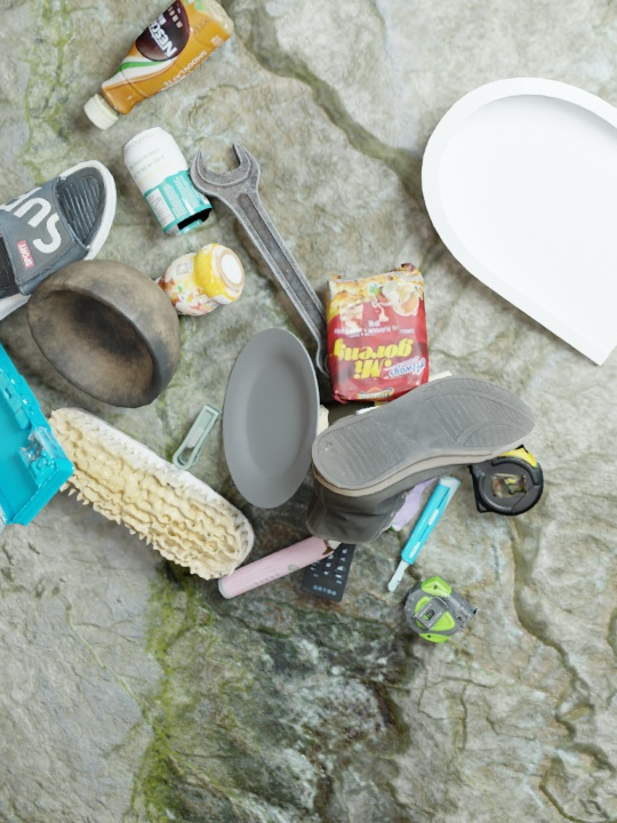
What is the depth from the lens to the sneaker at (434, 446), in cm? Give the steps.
Edge pixels: (309, 531), (519, 398)
True size parallel to the image plane ≈ 23.8 cm
Size in the image = sqrt((519 - 309)^2 + (531 - 398)^2) = 249 px
Focal length ≈ 1050 px
Depth = focal length * true size / size in the image = 1050 * 23.8 / 249 = 100.4 cm
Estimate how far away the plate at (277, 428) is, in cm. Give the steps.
Edge pixels: (276, 327), (265, 508)
True size parallel to the image plane ≈ 17.9 cm
Size in the image = sqrt((276 - 265)^2 + (508 - 327)^2) = 181 px
Depth = focal length * true size / size in the image = 1050 * 17.9 / 181 = 103.8 cm
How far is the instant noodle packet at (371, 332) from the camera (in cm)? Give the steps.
Edge pixels: (378, 273), (378, 400)
True size parallel to the image plane ≈ 12.4 cm
Size in the image = 400 - 273 = 127 px
Depth = focal length * true size / size in the image = 1050 * 12.4 / 127 = 102.5 cm
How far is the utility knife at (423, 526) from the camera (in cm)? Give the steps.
Edge pixels: (451, 476), (388, 590)
True size parallel to the image plane ≈ 13.4 cm
Size in the image = sqrt((451 - 388)^2 + (590 - 476)^2) = 130 px
Depth = focal length * true size / size in the image = 1050 * 13.4 / 130 = 108.2 cm
